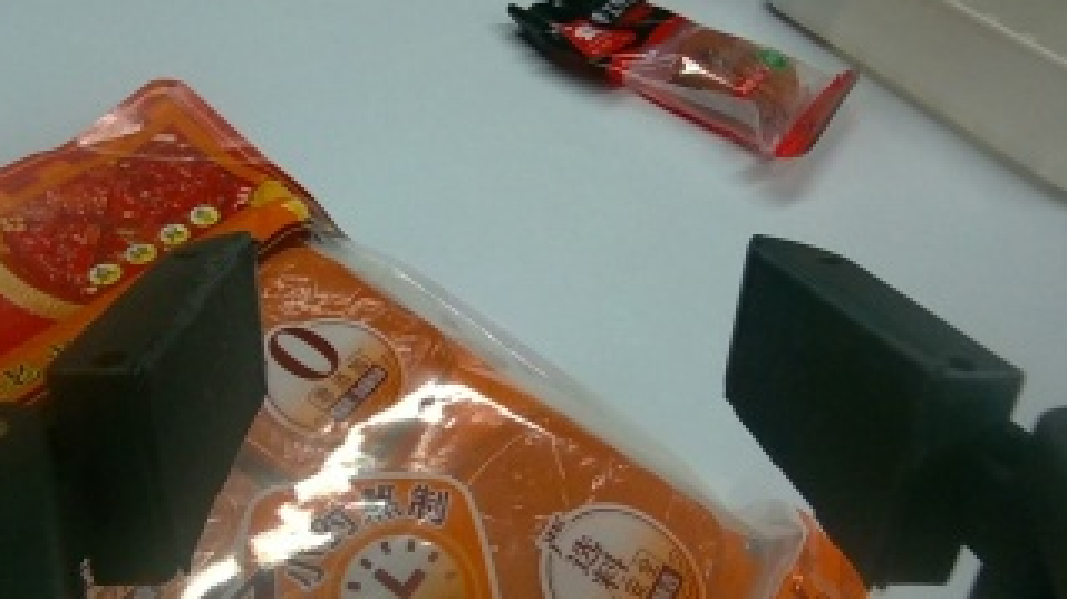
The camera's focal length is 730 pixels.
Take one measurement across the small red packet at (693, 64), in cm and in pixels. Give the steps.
Actual span: about 14.9 cm
Opposite edges: (545, 2), (828, 121)
Span in the image = sqrt((828 - 545)^2 + (121 - 2)^2) = 307 px
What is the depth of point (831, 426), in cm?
8.7
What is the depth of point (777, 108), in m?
0.311
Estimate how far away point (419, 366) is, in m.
0.181
